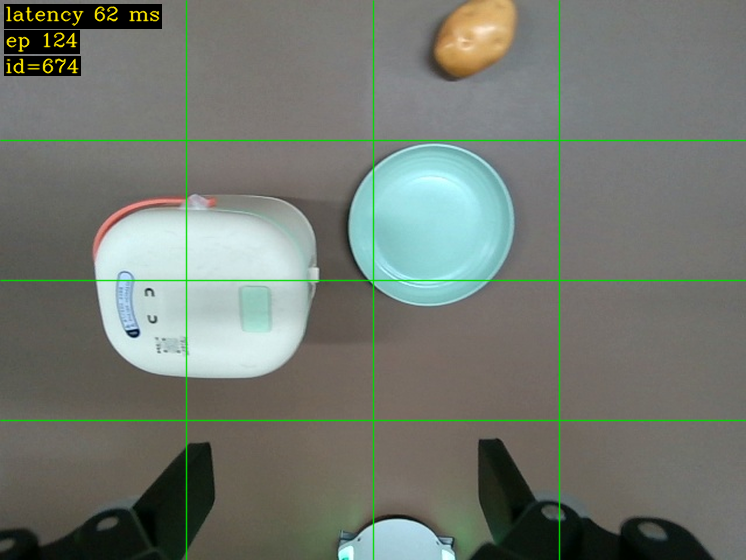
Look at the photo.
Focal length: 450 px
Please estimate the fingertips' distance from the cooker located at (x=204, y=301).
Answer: 287mm.
